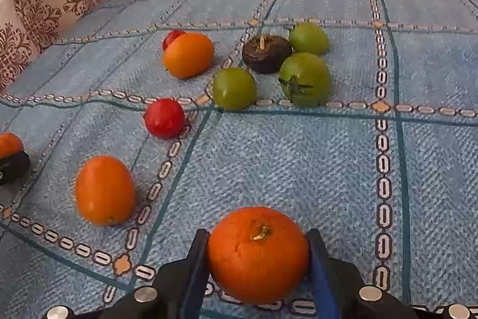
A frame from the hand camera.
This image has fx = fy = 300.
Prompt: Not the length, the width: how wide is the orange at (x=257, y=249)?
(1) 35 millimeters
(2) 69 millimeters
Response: (1) 35 millimeters

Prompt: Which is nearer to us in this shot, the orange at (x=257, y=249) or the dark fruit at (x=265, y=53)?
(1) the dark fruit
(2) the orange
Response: (2) the orange

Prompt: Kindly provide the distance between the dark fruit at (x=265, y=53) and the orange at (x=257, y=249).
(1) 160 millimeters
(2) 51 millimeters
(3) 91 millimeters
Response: (1) 160 millimeters

